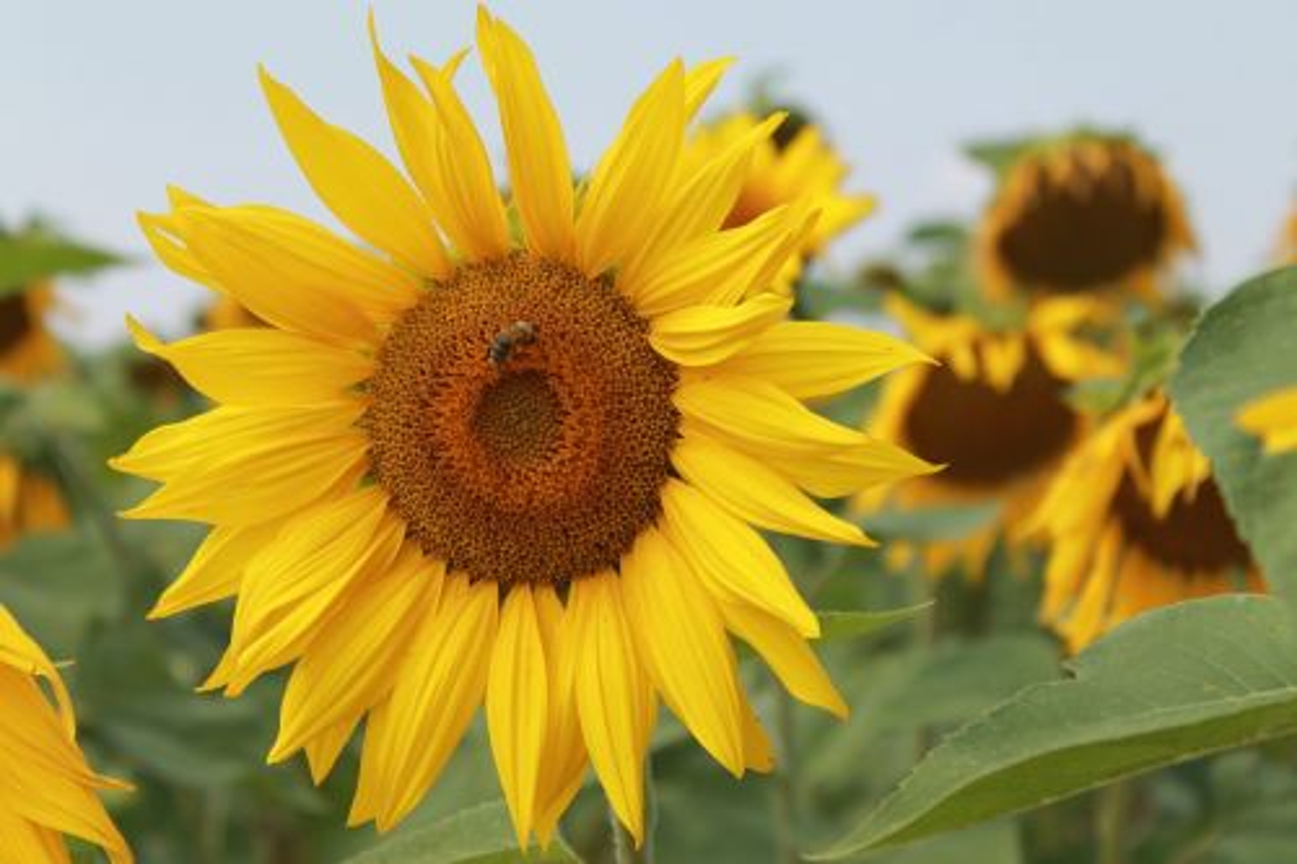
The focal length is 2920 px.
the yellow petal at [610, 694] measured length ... 63 millimeters
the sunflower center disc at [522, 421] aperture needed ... 75 millimeters
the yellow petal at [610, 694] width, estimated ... 18 millimeters
